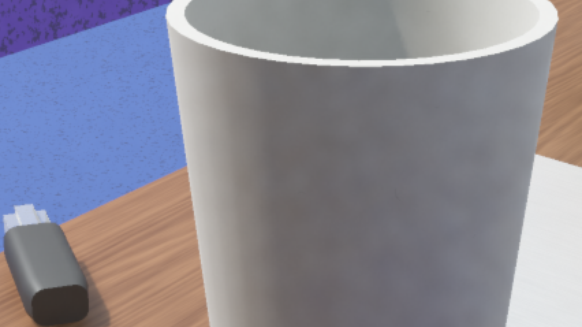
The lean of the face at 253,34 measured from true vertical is 6 deg.
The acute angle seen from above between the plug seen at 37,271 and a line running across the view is 72 deg.
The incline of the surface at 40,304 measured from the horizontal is 90 deg.
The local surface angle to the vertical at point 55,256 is 90 deg.
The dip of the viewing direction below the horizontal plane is 20 deg.
